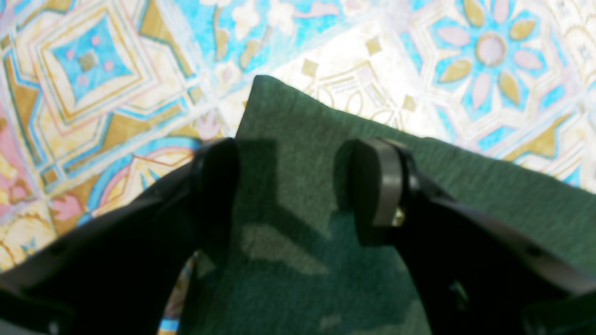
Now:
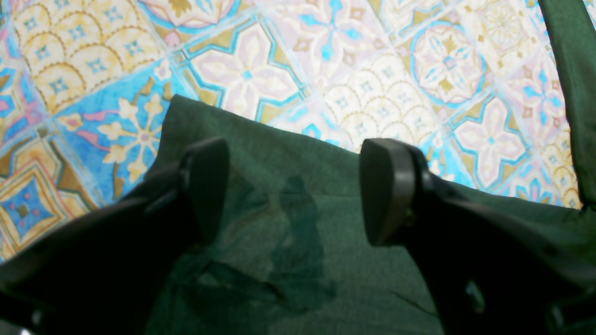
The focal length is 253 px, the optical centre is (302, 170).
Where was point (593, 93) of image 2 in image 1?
out of view
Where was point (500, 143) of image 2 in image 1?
out of view
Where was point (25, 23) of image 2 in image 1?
out of view
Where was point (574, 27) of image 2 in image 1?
out of view
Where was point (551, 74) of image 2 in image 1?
out of view
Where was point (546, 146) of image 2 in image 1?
out of view
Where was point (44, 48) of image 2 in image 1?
out of view
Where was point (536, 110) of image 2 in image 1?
out of view
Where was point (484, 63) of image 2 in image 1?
out of view
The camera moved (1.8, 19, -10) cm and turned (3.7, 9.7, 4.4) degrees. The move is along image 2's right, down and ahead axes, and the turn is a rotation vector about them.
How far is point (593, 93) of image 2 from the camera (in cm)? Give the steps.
Same point in image 1: out of view, so can't triangulate
Estimated depth ≈ 29.4 cm
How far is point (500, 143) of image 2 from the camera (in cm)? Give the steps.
Same point in image 1: out of view, so can't triangulate
Estimated depth ≈ 26.2 cm
